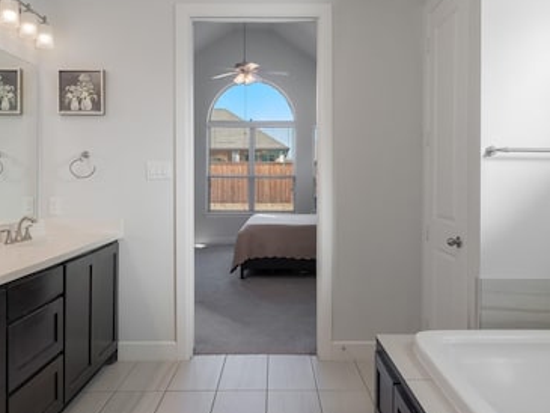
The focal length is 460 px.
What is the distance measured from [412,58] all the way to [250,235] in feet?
9.68

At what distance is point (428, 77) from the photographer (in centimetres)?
272

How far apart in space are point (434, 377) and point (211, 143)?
6628 millimetres

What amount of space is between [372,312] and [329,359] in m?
0.40

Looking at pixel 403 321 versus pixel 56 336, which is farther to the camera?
pixel 403 321

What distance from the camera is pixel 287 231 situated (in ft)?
17.1

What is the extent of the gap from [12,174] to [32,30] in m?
0.84

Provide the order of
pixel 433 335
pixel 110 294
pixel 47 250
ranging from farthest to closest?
pixel 110 294 > pixel 47 250 > pixel 433 335

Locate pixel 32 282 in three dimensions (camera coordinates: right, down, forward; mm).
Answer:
(-989, 306, 1929)

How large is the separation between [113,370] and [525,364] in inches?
88.6

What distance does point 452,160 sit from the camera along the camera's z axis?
239 centimetres

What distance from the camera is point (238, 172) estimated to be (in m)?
7.88

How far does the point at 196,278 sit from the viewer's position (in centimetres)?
535

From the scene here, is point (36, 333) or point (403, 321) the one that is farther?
point (403, 321)

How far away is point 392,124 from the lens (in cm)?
288

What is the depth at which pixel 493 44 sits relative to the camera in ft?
6.59

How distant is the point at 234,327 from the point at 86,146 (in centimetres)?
172

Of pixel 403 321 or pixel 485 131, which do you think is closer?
pixel 485 131

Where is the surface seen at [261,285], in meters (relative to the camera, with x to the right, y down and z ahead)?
(-0.14, 0.83, 4.94)

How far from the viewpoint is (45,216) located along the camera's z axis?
298 centimetres

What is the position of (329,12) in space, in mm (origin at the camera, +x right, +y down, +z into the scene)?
(344, -1224, 2824)

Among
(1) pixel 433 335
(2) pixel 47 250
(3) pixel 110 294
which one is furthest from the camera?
(3) pixel 110 294

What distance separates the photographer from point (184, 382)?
271 cm
